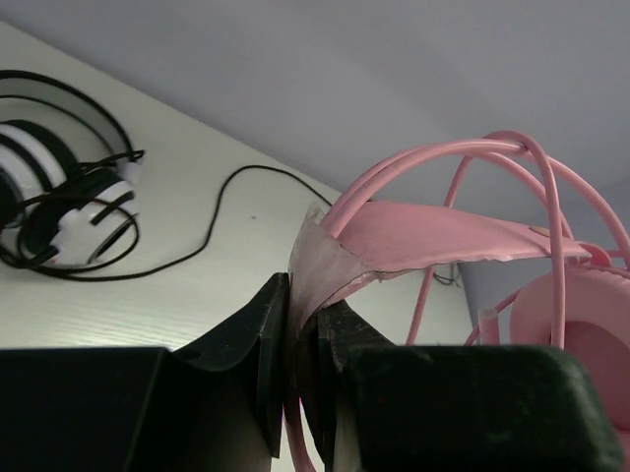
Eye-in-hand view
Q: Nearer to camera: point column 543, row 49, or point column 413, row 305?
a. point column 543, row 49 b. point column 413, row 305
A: a.
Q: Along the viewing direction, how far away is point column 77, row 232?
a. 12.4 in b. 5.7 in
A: a.
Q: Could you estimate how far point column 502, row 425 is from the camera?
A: 1.2 in.
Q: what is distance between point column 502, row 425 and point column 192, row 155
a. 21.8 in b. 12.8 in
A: a.
